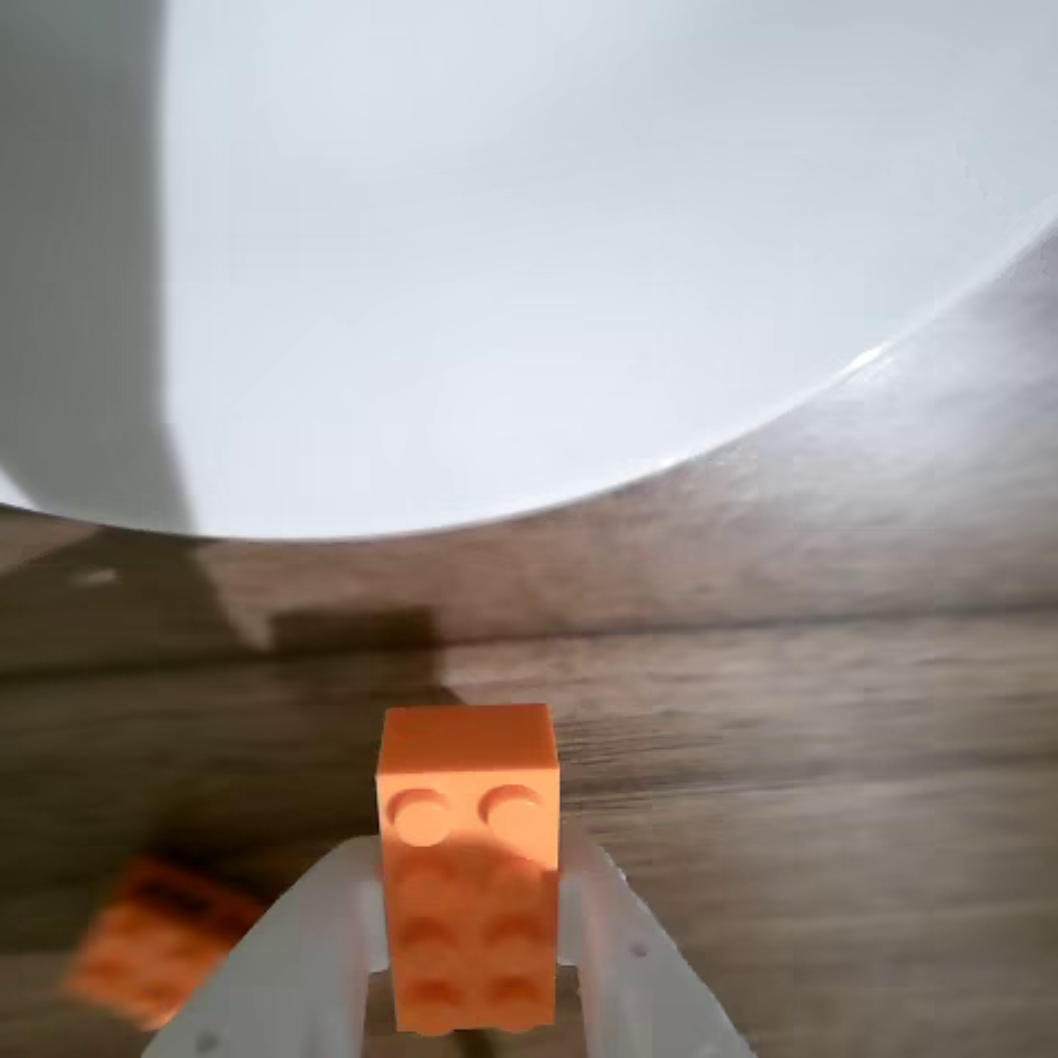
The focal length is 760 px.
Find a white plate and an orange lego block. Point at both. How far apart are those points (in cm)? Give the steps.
White plate: pixel (190, 265), depth ~ 8.4 cm
Orange lego block: pixel (470, 772), depth ~ 8.5 cm
Gap in the image plane ~ 6.4 cm
Depth gap = 8.5 - 8.4 = 0.1 cm
Straight-line distance = sqrt(gap in the image plane**2 + depth gap**2) = sqrt(6.4**2 + 0.1**2) = 6.4 cm
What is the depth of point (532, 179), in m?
0.09
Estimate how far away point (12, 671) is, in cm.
11.1
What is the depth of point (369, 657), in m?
0.11
